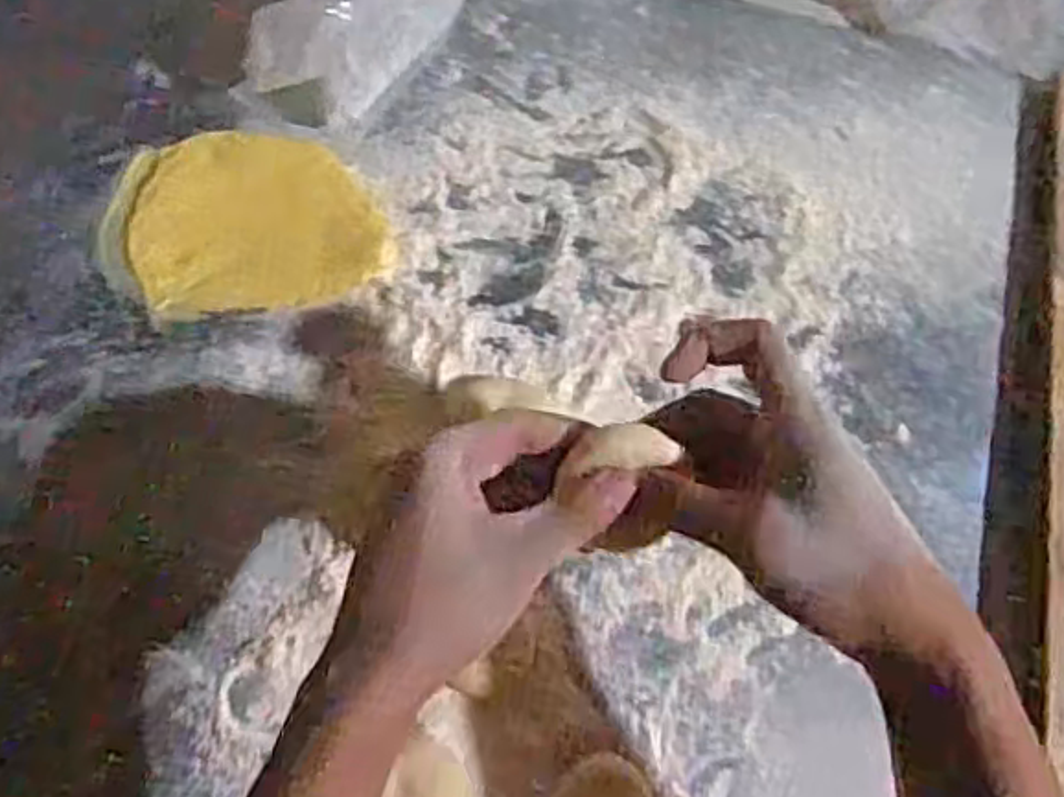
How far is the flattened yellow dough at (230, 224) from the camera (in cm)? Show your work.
Opposite edges: (99, 245), (389, 217)
Actual span ~ 16.5 cm
Span in the image = sqrt((389 - 99)**2 + (245 - 217)**2) = 291 px
Focal length ~ 1050 px
Depth = focal length * actual span / span in the image = 1050 * 16.5 / 291 = 59.5 cm
